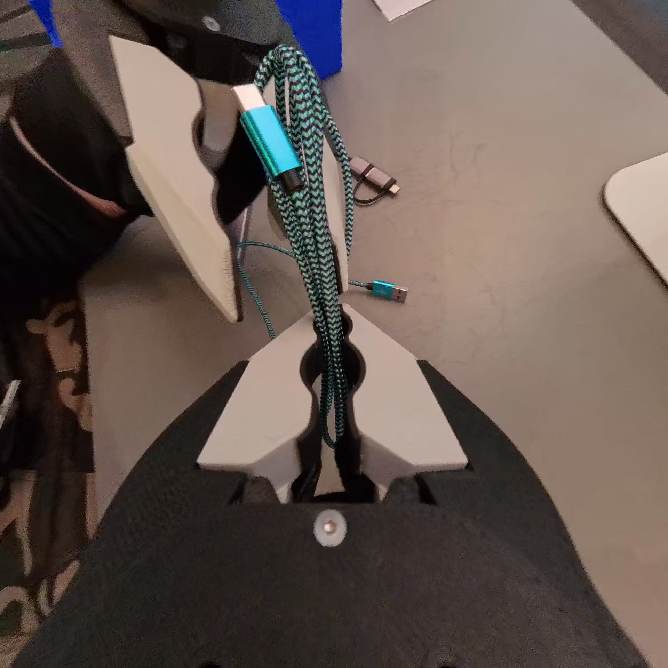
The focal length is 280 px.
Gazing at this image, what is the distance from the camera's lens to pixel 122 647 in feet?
0.123

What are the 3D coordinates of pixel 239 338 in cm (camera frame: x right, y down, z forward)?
(-8.3, 0.4, 24.8)

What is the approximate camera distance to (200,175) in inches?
3.92

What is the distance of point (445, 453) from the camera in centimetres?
6.6

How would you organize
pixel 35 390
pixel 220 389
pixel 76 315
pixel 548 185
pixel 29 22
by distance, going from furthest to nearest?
pixel 29 22, pixel 76 315, pixel 35 390, pixel 548 185, pixel 220 389

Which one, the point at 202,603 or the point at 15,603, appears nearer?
the point at 202,603

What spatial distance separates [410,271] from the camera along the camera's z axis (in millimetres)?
241

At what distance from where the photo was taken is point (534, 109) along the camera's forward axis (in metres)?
0.264

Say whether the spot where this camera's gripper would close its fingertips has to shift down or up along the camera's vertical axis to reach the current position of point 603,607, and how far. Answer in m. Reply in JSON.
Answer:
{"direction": "down", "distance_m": 0.058}

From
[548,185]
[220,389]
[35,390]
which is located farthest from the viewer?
[35,390]

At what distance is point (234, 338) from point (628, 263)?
1.057 ft

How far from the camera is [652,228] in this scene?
0.216 m

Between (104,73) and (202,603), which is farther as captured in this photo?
(104,73)

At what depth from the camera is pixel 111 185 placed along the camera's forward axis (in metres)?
0.171

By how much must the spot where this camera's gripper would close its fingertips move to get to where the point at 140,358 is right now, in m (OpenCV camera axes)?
(-0.177, 0.037, 0.103)

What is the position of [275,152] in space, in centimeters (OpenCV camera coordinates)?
(-1.9, -5.8, 8.9)

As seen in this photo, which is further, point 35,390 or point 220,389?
point 35,390

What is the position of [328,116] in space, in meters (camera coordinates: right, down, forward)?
(-0.003, -0.105, 0.135)

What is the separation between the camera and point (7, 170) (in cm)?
20.0

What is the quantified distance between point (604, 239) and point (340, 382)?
0.255m

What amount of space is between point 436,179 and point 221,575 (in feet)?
1.000

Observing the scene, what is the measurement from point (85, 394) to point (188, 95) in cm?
32.6

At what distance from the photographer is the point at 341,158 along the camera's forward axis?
5.31 inches

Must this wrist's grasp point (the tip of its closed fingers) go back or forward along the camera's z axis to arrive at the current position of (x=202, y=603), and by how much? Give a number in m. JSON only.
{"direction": "back", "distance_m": 0.111}

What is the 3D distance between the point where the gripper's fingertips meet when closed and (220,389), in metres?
0.084

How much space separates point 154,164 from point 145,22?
0.203 feet

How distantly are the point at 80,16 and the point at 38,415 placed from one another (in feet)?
1.126
